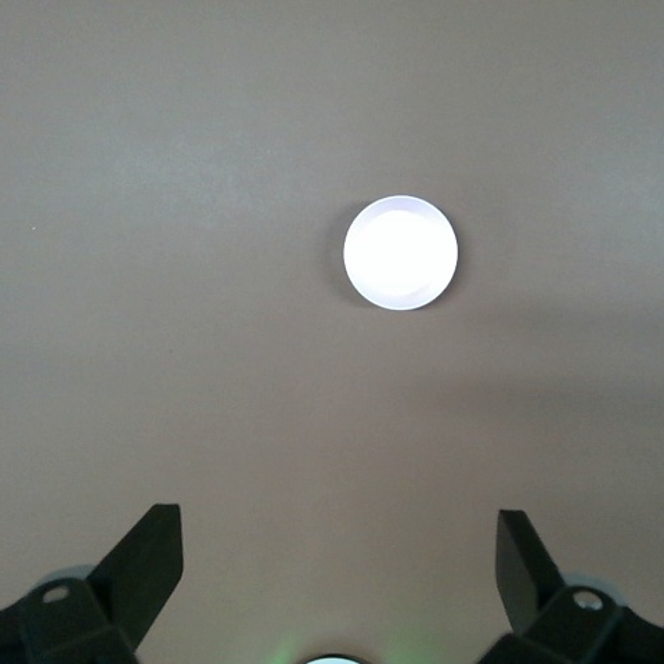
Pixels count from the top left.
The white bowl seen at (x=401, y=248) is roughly 123 mm across.
